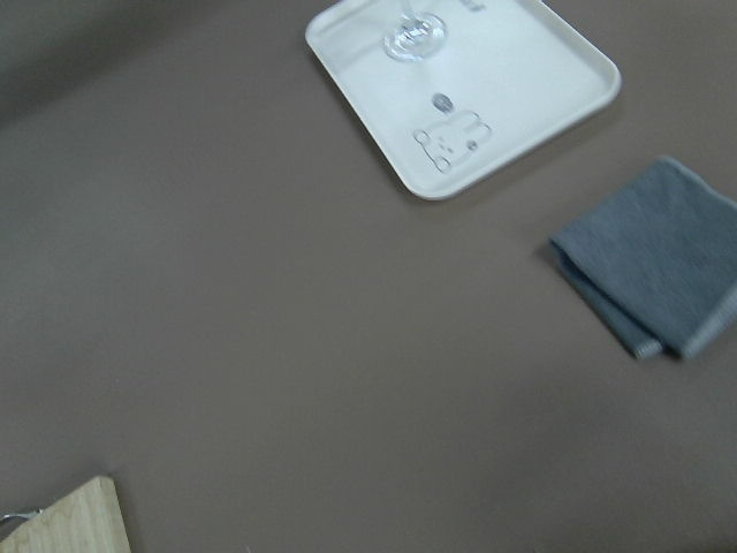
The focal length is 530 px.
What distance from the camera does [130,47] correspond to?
71.3 centimetres

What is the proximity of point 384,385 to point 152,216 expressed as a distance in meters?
0.32

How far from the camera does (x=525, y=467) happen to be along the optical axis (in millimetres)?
363

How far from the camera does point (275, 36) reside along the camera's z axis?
64.1cm

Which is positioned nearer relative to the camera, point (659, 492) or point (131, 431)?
point (659, 492)

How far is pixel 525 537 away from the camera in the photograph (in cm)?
34.5

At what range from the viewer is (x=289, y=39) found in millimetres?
630

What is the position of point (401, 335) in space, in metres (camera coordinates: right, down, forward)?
(0.025, 0.049, 0.429)

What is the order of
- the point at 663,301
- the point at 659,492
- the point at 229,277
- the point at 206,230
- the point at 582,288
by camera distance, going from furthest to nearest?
the point at 206,230
the point at 229,277
the point at 582,288
the point at 663,301
the point at 659,492

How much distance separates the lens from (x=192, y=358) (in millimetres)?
475

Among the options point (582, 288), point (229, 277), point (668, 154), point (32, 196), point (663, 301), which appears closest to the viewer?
point (663, 301)

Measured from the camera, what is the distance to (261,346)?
1.513 ft

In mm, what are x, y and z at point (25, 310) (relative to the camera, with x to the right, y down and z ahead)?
(-359, 37, 555)

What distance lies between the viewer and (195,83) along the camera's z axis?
64.3cm

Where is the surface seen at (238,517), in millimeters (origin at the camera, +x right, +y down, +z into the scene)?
(-99, 183, 401)

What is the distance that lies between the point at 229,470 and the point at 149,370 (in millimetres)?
128

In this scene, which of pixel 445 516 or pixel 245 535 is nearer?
pixel 445 516

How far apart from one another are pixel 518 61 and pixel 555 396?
32.8cm

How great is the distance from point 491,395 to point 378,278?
0.14m

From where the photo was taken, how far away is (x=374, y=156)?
20.44 inches

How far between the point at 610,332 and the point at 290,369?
0.25 metres

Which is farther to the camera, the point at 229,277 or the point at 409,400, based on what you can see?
the point at 229,277

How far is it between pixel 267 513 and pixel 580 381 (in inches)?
9.78
